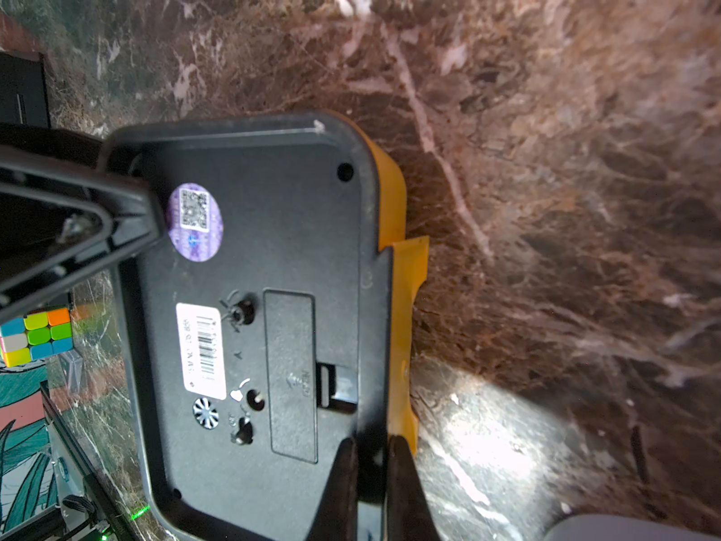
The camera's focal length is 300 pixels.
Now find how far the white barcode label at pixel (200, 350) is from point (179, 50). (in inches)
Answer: 6.4 in
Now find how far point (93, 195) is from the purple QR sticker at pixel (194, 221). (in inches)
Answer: 1.4 in
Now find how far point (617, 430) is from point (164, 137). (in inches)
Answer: 6.5 in
